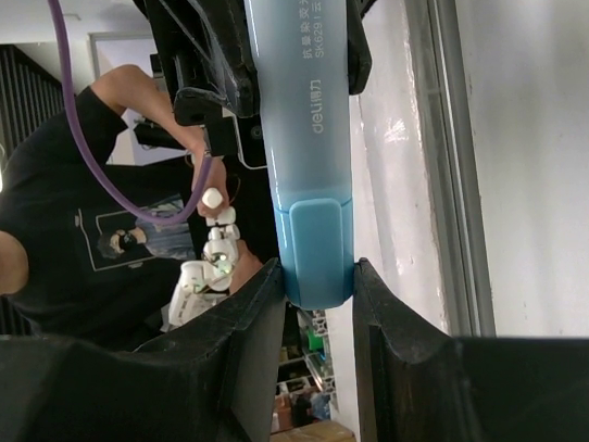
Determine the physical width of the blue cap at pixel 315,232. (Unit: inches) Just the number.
0.9
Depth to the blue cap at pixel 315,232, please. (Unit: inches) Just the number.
4.9
